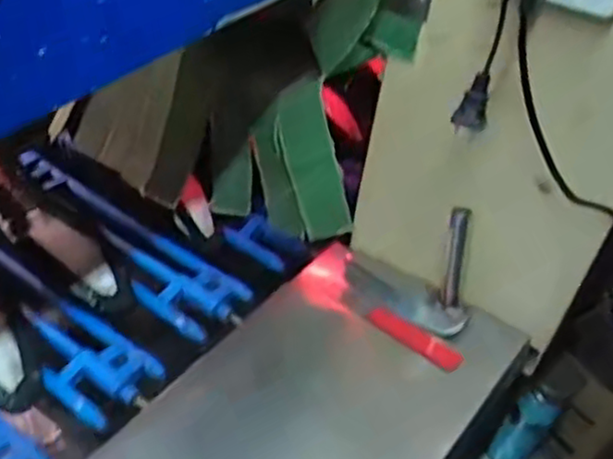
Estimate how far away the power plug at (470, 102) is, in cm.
53.0
